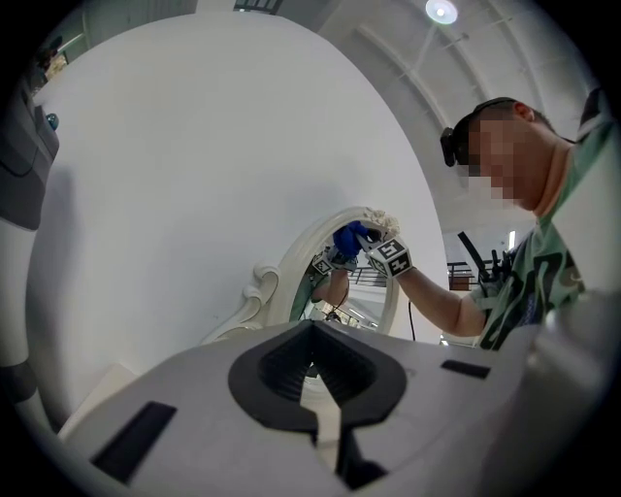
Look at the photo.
Check: the spot at column 281, row 178 nearer than 30 cm to camera?
(a) Yes (b) No
b
Depth of the spot at column 318, row 155 from the viewer?
(a) 45.9 cm (b) 24.3 cm
a
Could you figure out which of the spot at column 418, row 287 and the spot at column 309, row 146 is farther away?
(a) the spot at column 309, row 146 (b) the spot at column 418, row 287
a
What's the distance from my viewpoint to the spot at column 331, row 264?
(a) 44.8 cm (b) 64.8 cm (c) 30.9 cm
a
